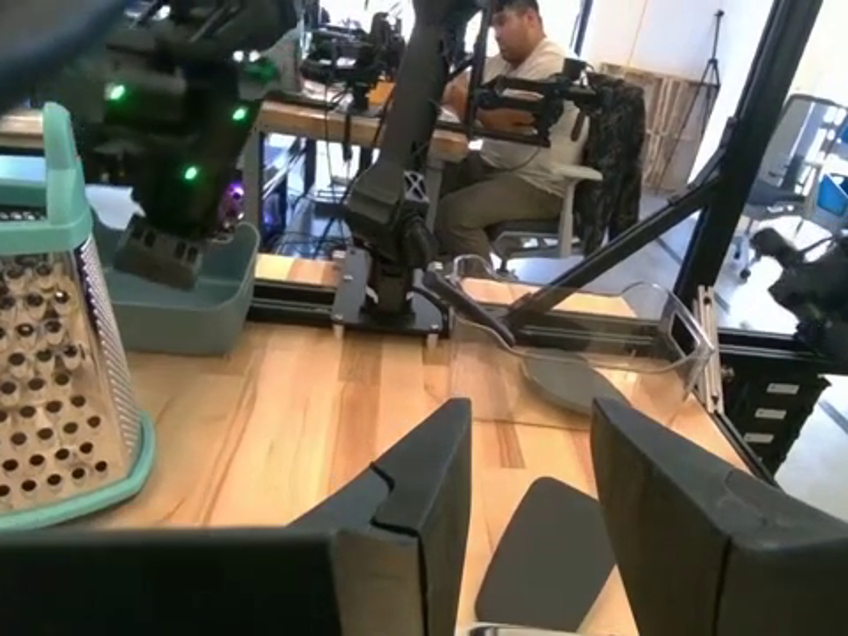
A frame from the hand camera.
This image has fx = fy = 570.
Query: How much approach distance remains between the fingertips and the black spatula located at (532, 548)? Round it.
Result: 22 centimetres more.
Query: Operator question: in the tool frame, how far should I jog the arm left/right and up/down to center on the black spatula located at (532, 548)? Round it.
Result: You'd move 2 centimetres to the right and 23 centimetres down.
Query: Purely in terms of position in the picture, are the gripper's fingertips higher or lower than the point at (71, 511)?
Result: The gripper's fingertips are higher in the picture.
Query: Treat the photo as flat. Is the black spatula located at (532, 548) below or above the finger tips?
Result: In the photo, the black spatula located at (532, 548) is below the finger tips.
